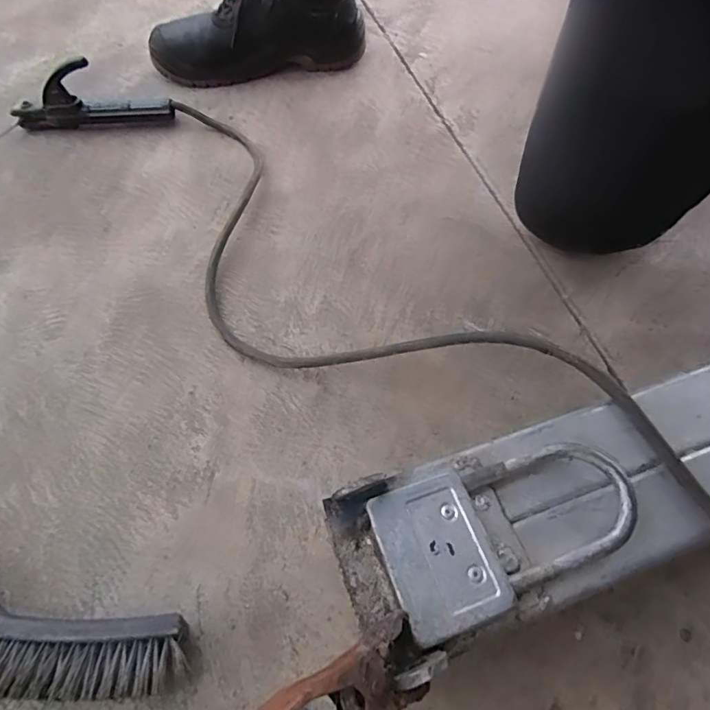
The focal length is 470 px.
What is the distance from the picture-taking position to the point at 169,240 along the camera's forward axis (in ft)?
1.629

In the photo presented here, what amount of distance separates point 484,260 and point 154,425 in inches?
14.37

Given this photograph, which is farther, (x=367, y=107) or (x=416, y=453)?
(x=367, y=107)

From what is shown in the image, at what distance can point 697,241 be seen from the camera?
0.522 m

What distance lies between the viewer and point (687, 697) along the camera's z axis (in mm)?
335

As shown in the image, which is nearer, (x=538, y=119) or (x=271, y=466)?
(x=271, y=466)

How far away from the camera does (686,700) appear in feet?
1.099

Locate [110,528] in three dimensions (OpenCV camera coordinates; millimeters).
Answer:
(-191, 134, 365)

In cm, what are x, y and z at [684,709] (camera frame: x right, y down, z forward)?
(21.4, 23.0, 33.3)

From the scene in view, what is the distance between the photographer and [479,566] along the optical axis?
0.278 m

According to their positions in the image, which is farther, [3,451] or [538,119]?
[538,119]

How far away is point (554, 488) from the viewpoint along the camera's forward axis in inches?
12.45

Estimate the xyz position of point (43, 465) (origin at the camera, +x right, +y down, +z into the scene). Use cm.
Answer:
(-25.8, 9.0, 38.1)

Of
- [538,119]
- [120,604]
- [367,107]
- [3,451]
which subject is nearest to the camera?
[120,604]

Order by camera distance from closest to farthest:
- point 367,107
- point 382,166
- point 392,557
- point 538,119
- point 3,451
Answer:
1. point 392,557
2. point 3,451
3. point 538,119
4. point 382,166
5. point 367,107

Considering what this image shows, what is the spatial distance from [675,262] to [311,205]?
0.399 metres

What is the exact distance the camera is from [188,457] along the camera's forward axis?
1.291 feet

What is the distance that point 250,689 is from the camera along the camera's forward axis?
326 millimetres

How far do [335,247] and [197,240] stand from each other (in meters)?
0.153

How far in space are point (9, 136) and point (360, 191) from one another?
0.446 metres

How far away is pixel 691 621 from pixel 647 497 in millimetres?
112

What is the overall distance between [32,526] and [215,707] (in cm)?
19.1

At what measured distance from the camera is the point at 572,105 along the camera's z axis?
1.381 ft
